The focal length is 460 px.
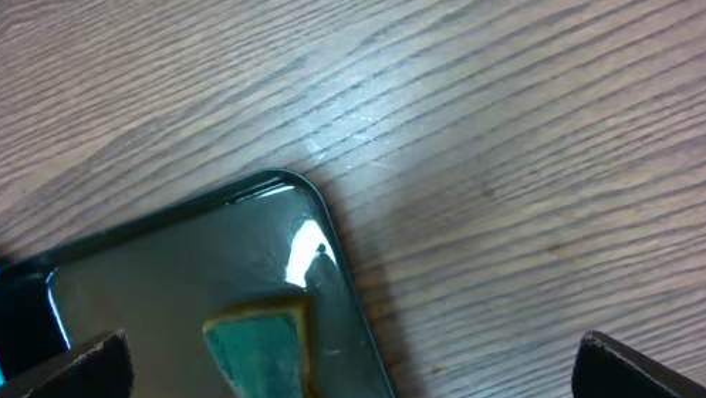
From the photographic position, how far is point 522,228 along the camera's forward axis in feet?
0.810

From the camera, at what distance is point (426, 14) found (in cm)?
24.1

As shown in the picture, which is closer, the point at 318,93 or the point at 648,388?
the point at 648,388

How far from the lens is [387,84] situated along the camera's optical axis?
0.806 feet

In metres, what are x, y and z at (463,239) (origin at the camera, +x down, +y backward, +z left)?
(0.022, -0.250, -0.060)

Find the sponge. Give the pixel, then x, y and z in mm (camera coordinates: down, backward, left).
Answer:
(272, 364), at (84, -237, 41)

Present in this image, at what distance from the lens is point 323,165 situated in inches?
9.93

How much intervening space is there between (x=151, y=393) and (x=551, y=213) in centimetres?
24.7

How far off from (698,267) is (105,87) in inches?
13.26

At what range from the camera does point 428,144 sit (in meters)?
0.247

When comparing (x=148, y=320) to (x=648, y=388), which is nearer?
(x=648, y=388)

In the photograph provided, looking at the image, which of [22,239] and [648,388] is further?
[22,239]

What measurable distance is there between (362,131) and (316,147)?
27 mm

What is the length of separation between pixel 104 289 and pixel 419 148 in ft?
0.645

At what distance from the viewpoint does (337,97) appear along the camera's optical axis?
0.815 feet

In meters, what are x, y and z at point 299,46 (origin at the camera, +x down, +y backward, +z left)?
(-0.083, -0.247, 0.029)

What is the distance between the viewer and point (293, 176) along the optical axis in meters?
0.240

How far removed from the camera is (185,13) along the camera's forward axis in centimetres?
25.1
